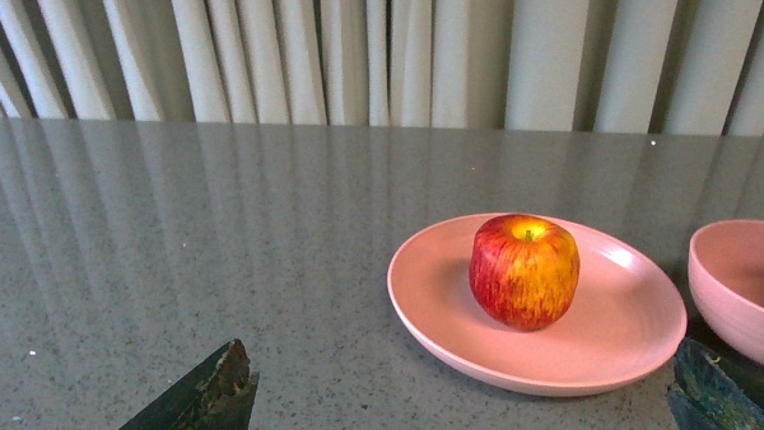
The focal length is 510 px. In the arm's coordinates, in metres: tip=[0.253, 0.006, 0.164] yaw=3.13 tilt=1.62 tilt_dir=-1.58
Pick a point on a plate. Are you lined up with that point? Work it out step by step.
Plate: pixel (620, 328)
Going straight down, the gripper lands: below the picture
Error right in the picture ≈ 0.135 m
Error up in the picture ≈ 0.185 m
Picture right, in the arm's axes = (cos(yaw), sin(yaw)) = (cos(3.13), sin(3.13)) = (-1.000, 0.012)
Picture up, in the arm's axes = (-sin(yaw), cos(yaw)) = (-0.012, -1.000)
Move = error right · picture right + error up · picture up = 0.135 · (-1.000, 0.012) + 0.185 · (-0.012, -1.000) = (-0.137, -0.183) m
New position = tip + move = (0.253, 0.006) + (-0.137, -0.183) = (0.116, -0.177) m
Distance to move = √((-0.137)² + (-0.183)²) = 0.229 m
Lined up (within 0.02 m)? 0.229 ≥ 0.02, so no
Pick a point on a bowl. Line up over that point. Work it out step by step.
Bowl: pixel (751, 267)
Going straight down, the gripper lands: below the picture
Error right in the picture ≈ 0.246 m
Error up in the picture ≈ 0.235 m
Picture right, in the arm's axes = (cos(yaw), sin(yaw)) = (cos(3.13), sin(3.13)) = (-1.000, 0.012)
Picture up, in the arm's axes = (-sin(yaw), cos(yaw)) = (-0.012, -1.000)
Move = error right · picture right + error up · picture up = 0.246 · (-1.000, 0.012) + 0.235 · (-0.012, -1.000) = (-0.249, -0.232) m
New position = tip + move = (0.253, 0.006) + (-0.249, -0.232) = (0.004, -0.226) m
Distance to move = √((-0.249)² + (-0.232)²) = 0.340 m
Lined up before moving (within 0.02 m)? 0.340 ≥ 0.02, so no
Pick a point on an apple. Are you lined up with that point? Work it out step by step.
Apple: pixel (525, 263)
Going straight down, the gripper lands: below the picture
Error right in the picture ≈ 0.063 m
Error up in the picture ≈ 0.175 m
Picture right, in the arm's axes = (cos(yaw), sin(yaw)) = (cos(3.13), sin(3.13)) = (-1.000, 0.012)
Picture up, in the arm's axes = (-sin(yaw), cos(yaw)) = (-0.012, -1.000)
Move = error right · picture right + error up · picture up = 0.063 · (-1.000, 0.012) + 0.175 · (-0.012, -1.000) = (-0.065, -0.174) m
New position = tip + move = (0.253, 0.006) + (-0.065, -0.174) = (0.188, -0.168) m
Distance to move = √((-0.065)² + (-0.174)²) = 0.186 m
Lined up (within 0.02 m)? 0.186 ≥ 0.02, so no
